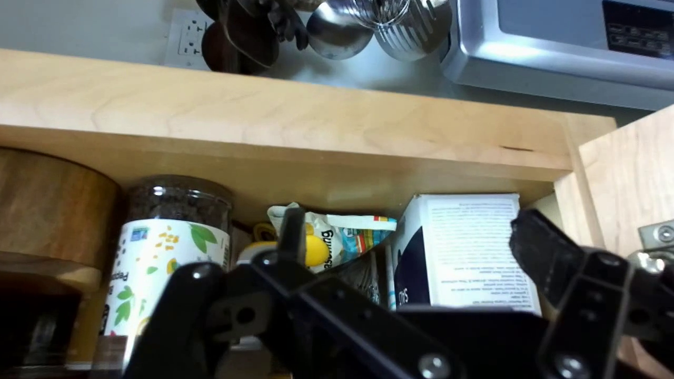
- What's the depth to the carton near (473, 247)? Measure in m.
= 0.258
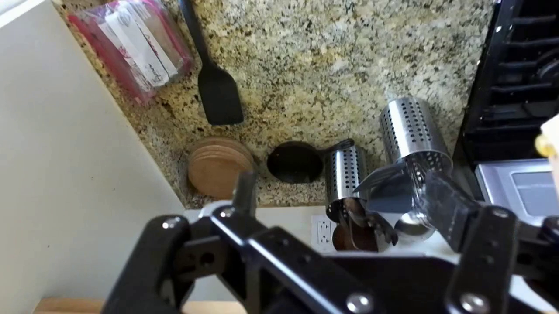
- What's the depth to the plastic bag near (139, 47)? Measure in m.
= 0.623
